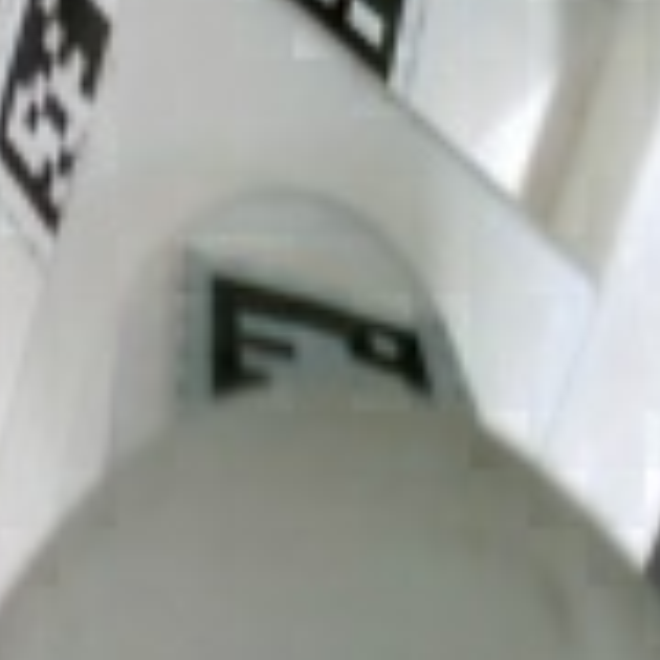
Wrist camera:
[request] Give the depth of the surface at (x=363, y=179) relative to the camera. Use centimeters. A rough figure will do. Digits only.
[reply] 13
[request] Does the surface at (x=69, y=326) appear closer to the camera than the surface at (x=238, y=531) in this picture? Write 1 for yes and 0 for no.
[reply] 0
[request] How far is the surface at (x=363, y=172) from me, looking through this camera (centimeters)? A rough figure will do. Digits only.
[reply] 13
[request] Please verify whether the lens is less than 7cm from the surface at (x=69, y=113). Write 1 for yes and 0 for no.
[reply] 0
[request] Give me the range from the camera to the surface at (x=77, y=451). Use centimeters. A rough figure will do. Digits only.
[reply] 13
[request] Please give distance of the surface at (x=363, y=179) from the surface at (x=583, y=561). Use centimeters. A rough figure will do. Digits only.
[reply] 7
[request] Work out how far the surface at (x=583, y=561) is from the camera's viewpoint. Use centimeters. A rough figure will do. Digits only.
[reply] 6
